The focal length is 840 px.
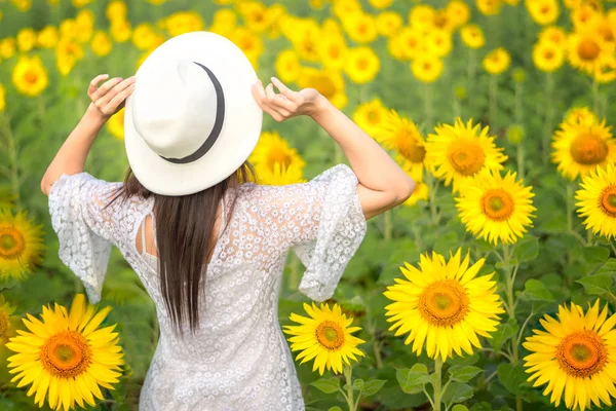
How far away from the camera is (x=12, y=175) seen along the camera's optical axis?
3.93 meters

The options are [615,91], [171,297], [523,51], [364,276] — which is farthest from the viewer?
[523,51]

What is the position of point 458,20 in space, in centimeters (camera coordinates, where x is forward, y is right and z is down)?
(560, 100, -123)

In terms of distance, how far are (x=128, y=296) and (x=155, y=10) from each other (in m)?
5.04

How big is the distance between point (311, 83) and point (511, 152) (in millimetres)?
1148

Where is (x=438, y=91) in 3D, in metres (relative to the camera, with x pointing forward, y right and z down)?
(5.32, 0.83, -0.72)

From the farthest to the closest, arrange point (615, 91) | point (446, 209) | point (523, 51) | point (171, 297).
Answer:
point (523, 51) > point (615, 91) > point (446, 209) > point (171, 297)

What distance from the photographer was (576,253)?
2.61 meters

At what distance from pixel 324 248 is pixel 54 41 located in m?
4.29

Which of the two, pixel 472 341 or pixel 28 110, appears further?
pixel 28 110

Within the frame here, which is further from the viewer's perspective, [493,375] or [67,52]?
[67,52]

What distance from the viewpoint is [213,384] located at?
6.21 feet

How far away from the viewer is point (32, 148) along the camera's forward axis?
4160mm

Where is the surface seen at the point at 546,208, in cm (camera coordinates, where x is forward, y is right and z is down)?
(300, 85, 1)

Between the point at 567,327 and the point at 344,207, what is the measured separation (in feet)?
2.03

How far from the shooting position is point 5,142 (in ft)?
14.5

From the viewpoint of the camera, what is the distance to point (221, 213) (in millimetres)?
1780

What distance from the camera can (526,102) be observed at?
16.7ft

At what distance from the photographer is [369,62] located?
16.6 feet

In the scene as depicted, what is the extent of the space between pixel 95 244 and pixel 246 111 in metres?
0.53

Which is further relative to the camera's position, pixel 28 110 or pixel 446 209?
pixel 28 110

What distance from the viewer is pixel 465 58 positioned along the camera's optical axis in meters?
5.85

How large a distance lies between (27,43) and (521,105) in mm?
3078
